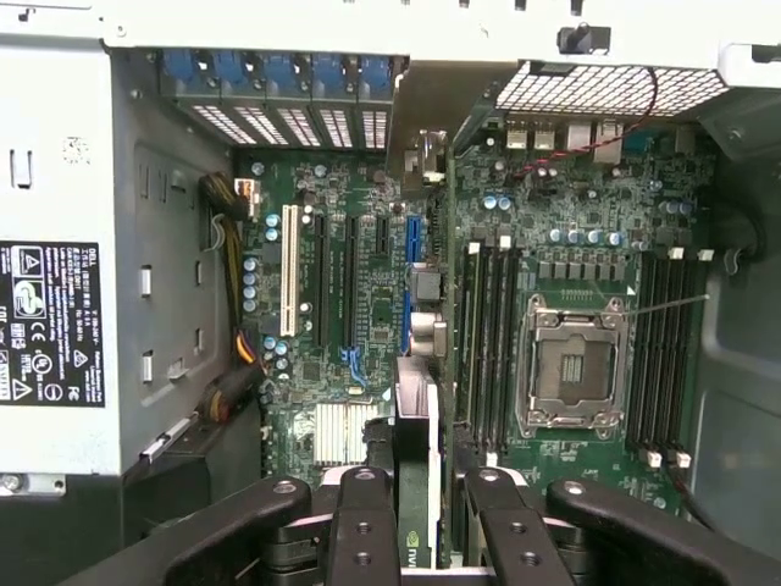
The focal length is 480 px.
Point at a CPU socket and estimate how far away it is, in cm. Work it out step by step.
Location: (570, 348)
Edges: (569, 427), (574, 309)
Span in the image = sqrt((574 - 569)^2 + (427 - 309)^2) = 118 px
Physical span ≈ 8.4 cm
Distance from the camera = focal length * physical span / span in the image = 480 * 8.4 / 118 = 34.2 cm
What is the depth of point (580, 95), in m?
0.249
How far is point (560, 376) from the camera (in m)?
0.336
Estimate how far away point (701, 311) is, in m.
0.335
